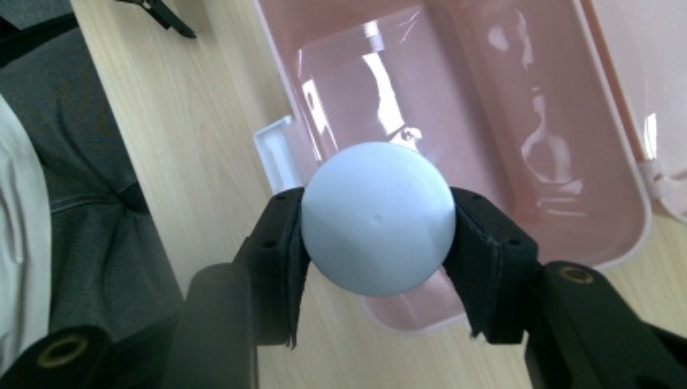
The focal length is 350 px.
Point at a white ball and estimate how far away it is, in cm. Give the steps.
Pixel: (378, 206)
Edge pixels: (302, 218), (454, 218)
Apparent size = 454 - 302 = 152 px
Physical size ≈ 3.9 cm
Distance from the camera = focal length × physical size / apparent size = 350 × 3.9 / 152 = 9.0 cm
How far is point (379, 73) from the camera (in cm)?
30.3
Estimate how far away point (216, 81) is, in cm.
30.5
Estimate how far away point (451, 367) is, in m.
0.311
